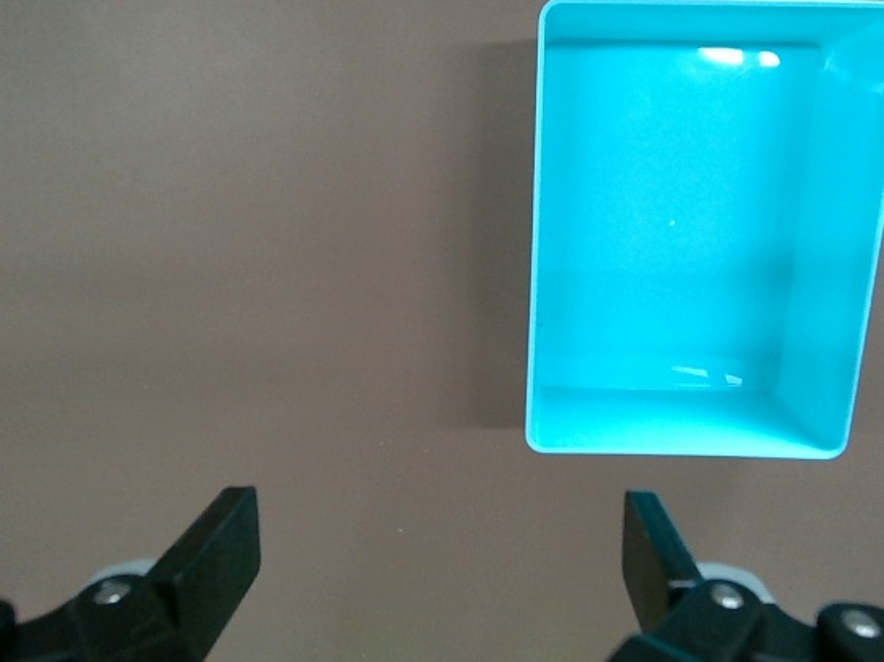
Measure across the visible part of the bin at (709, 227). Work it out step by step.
Physical size ≈ 25.5 cm
Edge pixels: (533, 221), (882, 233)
Size in pixels = √((882 - 533)² + (233 - 221)²) = 349 px
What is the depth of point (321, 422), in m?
0.58
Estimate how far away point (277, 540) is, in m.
0.61
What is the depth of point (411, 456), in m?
0.58
